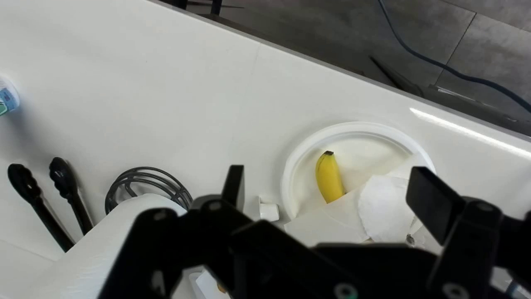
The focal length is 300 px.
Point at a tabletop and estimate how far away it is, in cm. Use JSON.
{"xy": [166, 83], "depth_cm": 46.6}
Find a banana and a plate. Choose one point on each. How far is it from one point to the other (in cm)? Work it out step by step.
Banana: pixel (329, 177), depth ≈ 44.5 cm
Plate: pixel (352, 128), depth ≈ 42.3 cm
Difference across the image ≈ 7.7 cm
Depth difference = 44.5 − 42.3 = 2.2 cm
Distance = √(difference across the image² + depth difference²) = √(7.7² + 2.2²) = 8.0 cm
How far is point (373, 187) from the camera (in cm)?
42.7
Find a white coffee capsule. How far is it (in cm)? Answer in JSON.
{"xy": [269, 211], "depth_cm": 49.5}
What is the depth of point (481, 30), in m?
1.086
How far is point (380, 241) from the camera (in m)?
0.456
